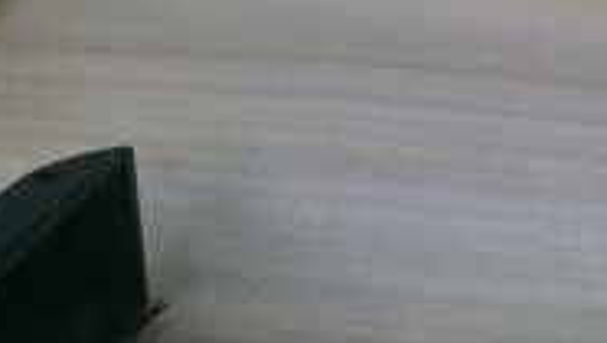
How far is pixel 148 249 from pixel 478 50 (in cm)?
8.3

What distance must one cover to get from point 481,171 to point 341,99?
1.39 inches

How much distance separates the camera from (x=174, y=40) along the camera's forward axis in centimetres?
17.2

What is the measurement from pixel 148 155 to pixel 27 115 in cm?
3.1

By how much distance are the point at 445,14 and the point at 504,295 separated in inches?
2.61

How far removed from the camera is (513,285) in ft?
0.450

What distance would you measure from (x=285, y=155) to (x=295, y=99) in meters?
0.014

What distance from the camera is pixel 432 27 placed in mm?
161

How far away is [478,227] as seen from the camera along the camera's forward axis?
0.143 metres

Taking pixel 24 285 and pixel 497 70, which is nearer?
pixel 24 285

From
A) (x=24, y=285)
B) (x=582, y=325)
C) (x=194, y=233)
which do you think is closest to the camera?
(x=24, y=285)

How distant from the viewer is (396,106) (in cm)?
15.6

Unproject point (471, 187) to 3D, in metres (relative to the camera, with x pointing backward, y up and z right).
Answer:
(-0.146, -0.003, 0.035)

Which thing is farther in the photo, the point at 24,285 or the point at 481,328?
the point at 481,328

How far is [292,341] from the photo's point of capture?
0.465ft

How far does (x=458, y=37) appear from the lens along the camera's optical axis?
0.159 metres

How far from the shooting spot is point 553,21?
6.15 inches

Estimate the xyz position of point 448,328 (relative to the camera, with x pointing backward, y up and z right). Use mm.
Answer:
(-137, -30, 28)

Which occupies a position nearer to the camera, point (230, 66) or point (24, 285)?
point (24, 285)

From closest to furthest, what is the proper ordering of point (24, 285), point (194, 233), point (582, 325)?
point (24, 285), point (582, 325), point (194, 233)

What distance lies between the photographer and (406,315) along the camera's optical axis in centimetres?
13.9

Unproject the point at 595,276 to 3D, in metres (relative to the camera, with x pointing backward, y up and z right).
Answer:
(-0.135, -0.021, 0.058)

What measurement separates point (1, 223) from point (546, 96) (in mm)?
110
